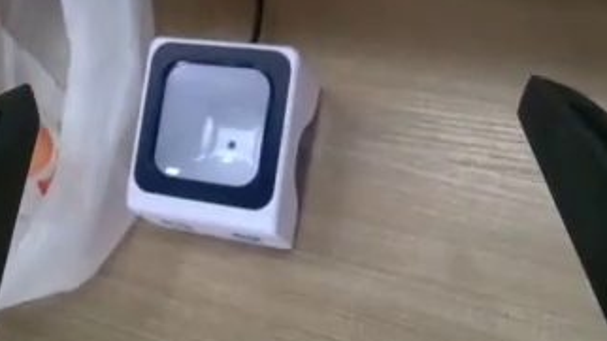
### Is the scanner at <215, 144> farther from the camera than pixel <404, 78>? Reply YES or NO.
NO

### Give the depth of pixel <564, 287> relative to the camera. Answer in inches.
14.1 inches

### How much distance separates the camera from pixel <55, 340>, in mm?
392 millimeters

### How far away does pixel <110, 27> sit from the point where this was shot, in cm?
37.5 centimeters

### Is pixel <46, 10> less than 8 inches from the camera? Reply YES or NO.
NO

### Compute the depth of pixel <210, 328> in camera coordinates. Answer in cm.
37.9 centimeters

